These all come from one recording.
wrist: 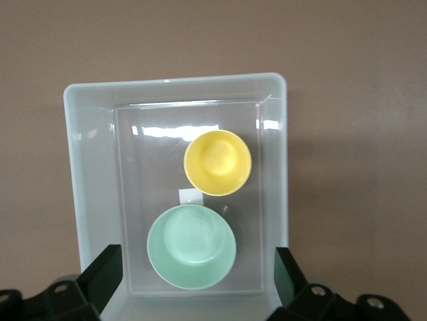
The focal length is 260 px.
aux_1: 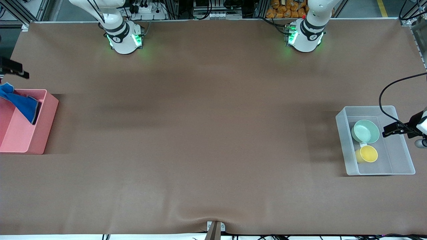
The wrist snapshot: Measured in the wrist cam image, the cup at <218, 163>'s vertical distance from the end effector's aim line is 44mm up.
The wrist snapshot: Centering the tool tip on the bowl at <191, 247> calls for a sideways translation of 27mm to the left.
